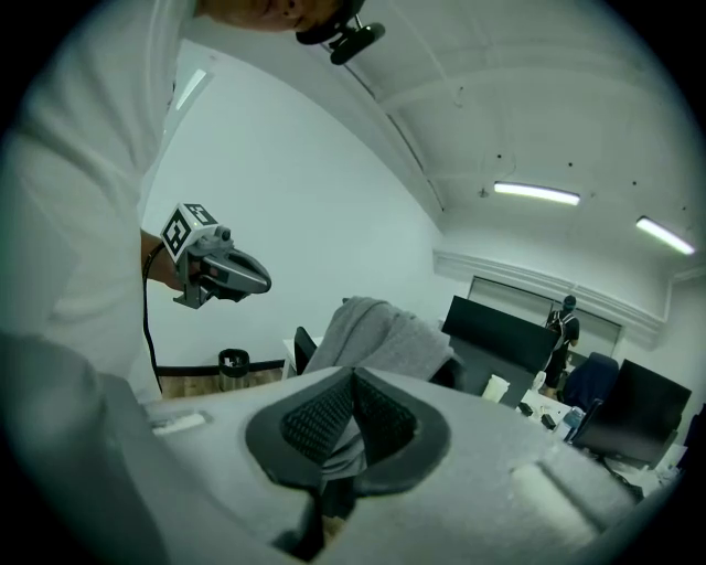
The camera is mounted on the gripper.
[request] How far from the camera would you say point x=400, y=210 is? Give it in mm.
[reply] 2524 millimetres
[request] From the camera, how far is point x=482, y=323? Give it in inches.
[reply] 32.3 inches
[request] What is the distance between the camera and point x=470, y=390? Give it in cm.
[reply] 69.5 centimetres
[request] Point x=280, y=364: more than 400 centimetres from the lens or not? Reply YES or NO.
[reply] NO
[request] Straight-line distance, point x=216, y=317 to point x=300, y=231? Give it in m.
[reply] 1.079 metres
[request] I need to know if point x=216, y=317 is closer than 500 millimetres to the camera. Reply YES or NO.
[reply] NO
